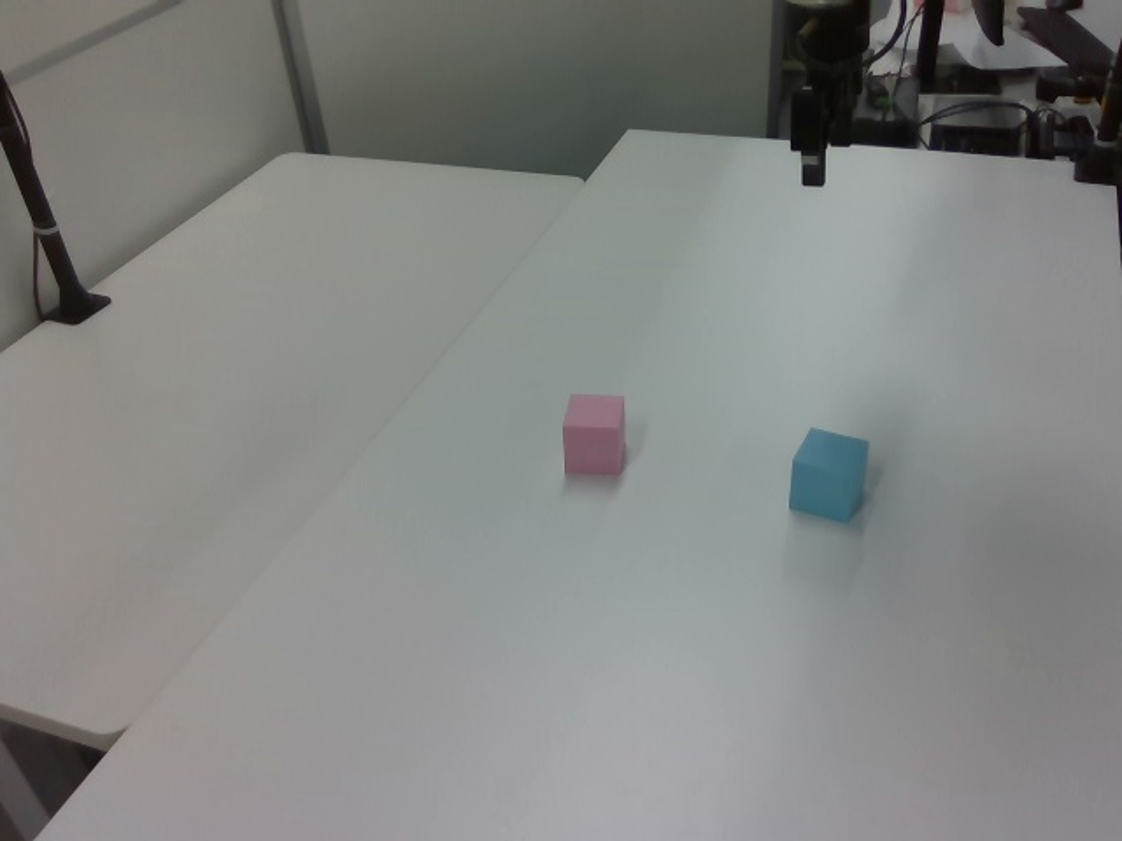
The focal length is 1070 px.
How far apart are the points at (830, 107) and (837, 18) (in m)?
0.083
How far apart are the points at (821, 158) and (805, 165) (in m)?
0.016
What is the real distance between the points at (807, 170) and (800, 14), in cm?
14.2
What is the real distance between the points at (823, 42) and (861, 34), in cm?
3.7
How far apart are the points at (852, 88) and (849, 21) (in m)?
0.097
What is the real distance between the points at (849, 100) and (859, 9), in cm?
11.8
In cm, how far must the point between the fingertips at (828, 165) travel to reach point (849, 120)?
5.4
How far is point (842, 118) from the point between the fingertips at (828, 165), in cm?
5.4
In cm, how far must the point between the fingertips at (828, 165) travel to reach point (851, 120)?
5.4
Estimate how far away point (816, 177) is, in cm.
102.8
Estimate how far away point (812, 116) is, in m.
0.978
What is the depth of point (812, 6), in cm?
95.8
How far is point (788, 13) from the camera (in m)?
0.979
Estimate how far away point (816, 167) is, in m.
1.022
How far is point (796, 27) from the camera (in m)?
0.974
